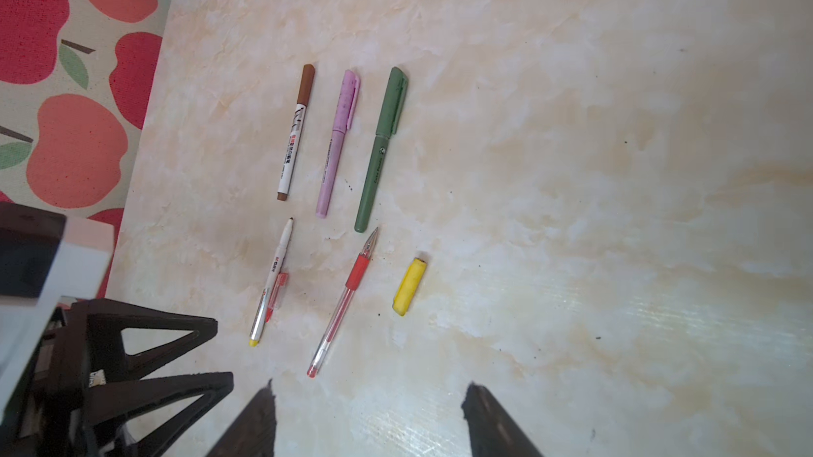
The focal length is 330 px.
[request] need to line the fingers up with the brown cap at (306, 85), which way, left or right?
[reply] left
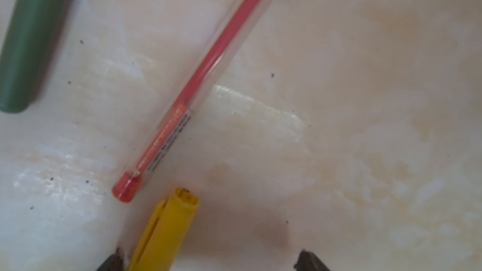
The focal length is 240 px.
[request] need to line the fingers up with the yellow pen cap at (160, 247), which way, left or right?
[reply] left
